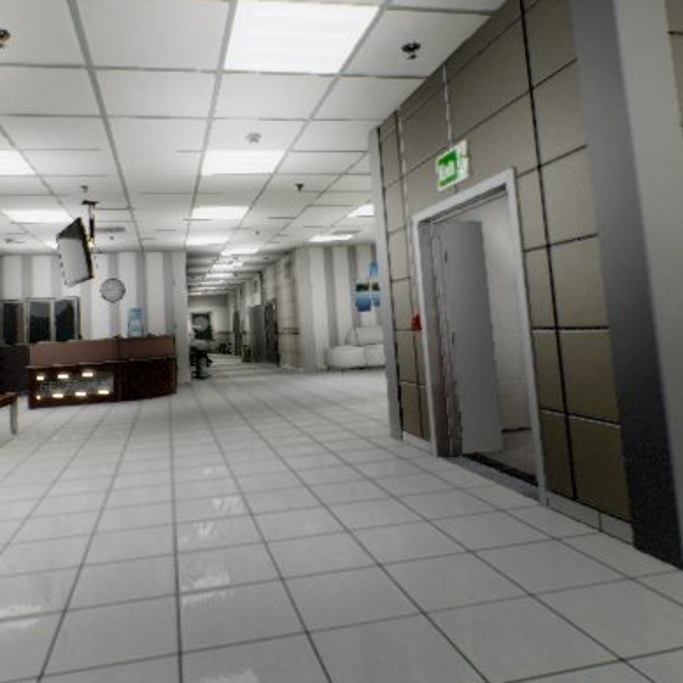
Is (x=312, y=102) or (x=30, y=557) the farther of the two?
(x=312, y=102)

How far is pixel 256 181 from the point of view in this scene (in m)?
7.61

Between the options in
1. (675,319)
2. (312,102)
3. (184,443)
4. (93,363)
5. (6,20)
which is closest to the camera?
(675,319)

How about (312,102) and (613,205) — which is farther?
(312,102)

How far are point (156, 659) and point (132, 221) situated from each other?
8674mm

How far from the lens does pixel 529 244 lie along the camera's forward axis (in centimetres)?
372

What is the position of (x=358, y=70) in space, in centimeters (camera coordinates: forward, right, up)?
(445, 13, 225)

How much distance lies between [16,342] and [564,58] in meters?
12.5

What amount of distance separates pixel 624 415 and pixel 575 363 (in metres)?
0.43

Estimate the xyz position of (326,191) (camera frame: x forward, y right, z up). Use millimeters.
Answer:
(8641, -267, 2390)

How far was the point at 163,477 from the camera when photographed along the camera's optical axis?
4.83 m

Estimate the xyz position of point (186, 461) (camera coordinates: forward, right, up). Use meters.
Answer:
(5.38, -1.50, -1.11)

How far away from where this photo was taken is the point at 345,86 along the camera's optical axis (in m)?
4.73

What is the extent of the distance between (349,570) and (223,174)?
5.61 meters

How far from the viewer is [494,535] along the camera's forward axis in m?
3.40

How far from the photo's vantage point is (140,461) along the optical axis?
5436 millimetres

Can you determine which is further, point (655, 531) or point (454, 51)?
point (454, 51)

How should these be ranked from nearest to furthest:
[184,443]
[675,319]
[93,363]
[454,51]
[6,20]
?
[675,319] < [6,20] < [454,51] < [184,443] < [93,363]

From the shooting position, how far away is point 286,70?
4.30 meters

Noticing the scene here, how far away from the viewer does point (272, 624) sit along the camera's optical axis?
8.06 feet

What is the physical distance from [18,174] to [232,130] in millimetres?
2950

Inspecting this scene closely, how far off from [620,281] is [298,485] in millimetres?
2664

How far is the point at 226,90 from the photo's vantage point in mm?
4543
